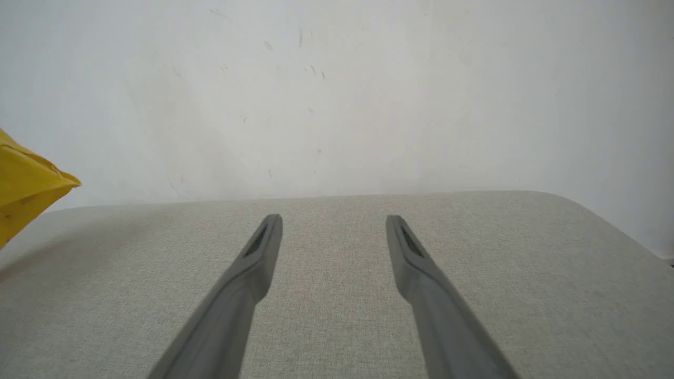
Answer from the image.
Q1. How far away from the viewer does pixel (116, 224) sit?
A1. Around 41.9 centimetres.

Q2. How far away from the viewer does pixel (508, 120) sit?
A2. Around 50.9 centimetres.

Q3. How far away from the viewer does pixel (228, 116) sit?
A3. Around 55.6 centimetres.

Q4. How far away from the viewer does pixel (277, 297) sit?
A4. Around 24.9 centimetres.

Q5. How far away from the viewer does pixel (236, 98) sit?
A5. Around 53.7 centimetres.

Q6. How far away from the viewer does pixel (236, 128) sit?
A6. Around 56.7 centimetres.

